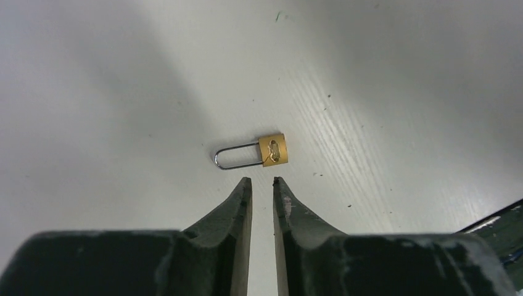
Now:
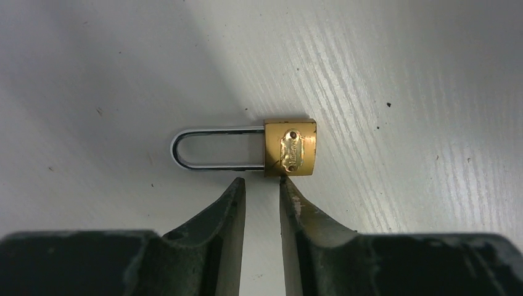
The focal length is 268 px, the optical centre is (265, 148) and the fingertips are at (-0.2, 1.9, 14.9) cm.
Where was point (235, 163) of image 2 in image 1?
[247, 162]
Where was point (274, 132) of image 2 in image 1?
[263, 142]
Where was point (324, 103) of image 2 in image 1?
[288, 123]
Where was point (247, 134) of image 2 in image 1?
[251, 146]
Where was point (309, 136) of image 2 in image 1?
[281, 141]
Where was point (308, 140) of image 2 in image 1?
[281, 144]
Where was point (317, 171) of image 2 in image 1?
[289, 161]
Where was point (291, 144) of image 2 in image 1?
[273, 147]
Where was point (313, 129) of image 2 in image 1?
[283, 137]
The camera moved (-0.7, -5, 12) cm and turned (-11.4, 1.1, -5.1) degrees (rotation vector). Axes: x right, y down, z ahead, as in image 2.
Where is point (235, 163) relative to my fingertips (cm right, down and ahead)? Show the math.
Same point in image 1: (247, 162)
Lens distortion: small
With the camera's turn undone = (247, 162) rotated by (11.4, -1.1, 5.1) degrees = (243, 107)
Shift in y = 107 - 163 = -56 px
Pixels from centre = 107 - 148 = -41 px
Depth = (focal length * move down - pixels from centre * move ahead) / shift = (268 * (-5) - (-41) * 12) / (-56) = (-1340 - (-492)) / (-56) = -848 / (-56) = 15.1 cm
Right of the camera = (x - centre x) * depth / focal length = (235 - 265) * 15.1 / 268 = -1.7 cm
Down from the camera = (y - centre y) * depth / focal length = (163 - 148) * 15.1 / 268 = 0.8 cm
Offset = (right, down, depth) - fingertips = (-1.7, 0.8, 15.1) - (-0.2, 1.9, 14.9) = (-1.5, -1.1, 0.2) cm
Would the fingertips close on that exact spot? maybe
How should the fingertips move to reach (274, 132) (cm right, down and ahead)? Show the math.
Same point in image 1: (263, 142)
Lens distortion: small
With the camera's turn undone = (263, 142) rotated by (11.4, -1.1, 5.1) degrees = (261, 87)
Shift in y = 87 - 132 = -45 px
Pixels from centre = 87 - 148 = -61 px
Depth = (focal length * move down - pixels from centre * move ahead) / shift = (268 * (-5) - (-61) * 12) / (-45) = (-1340 - (-732)) / (-45) = -608 / (-45) = 13.5 cm
Right of the camera = (x - centre x) * depth / focal length = (274 - 265) * 13.5 / 268 = 0.5 cm
Down from the camera = (y - centre y) * depth / focal length = (132 - 148) * 13.5 / 268 = -0.8 cm
Offset = (right, down, depth) - fingertips = (0.5, -0.8, 13.5) - (-0.2, 1.9, 14.9) = (0.7, -2.7, -1.4) cm
Would the fingertips close on that exact spot? no
